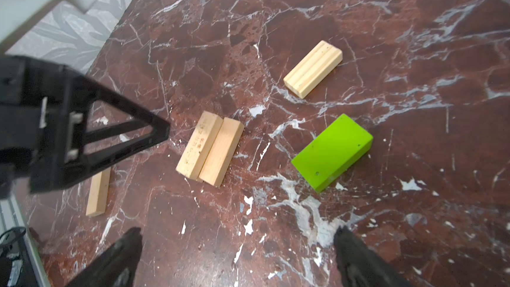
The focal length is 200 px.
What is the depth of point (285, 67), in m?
0.256
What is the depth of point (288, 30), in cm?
27.6
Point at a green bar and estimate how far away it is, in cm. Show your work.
Location: (344, 142)
Opposite edges: (304, 178), (361, 126)
Size in pixels = √((361 − 304)² + (178 − 126)²) = 77 px
True size ≈ 6.1 cm
Depth = focal length × true size / size in pixels = 200 × 6.1 / 77 = 15.8 cm
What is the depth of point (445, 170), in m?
0.152
